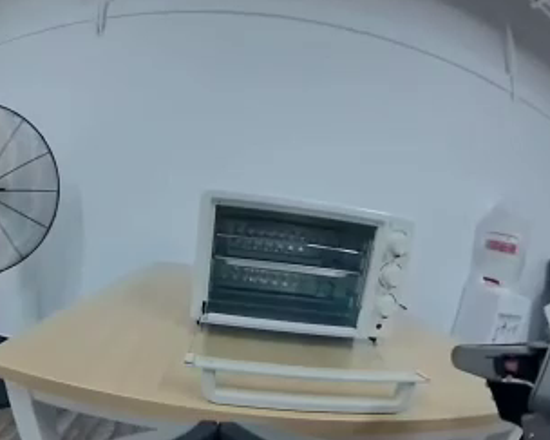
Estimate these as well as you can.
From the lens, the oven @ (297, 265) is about 0.5 m away.
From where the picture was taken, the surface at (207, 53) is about 1.4 m away.
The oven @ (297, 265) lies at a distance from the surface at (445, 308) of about 1.5 m.
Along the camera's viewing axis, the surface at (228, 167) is 1.4 m out.
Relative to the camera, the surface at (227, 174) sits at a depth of 1.4 m.
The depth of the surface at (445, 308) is 1.6 m.
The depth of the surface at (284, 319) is 0.5 m.
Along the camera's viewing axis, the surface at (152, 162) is 1.3 m out.
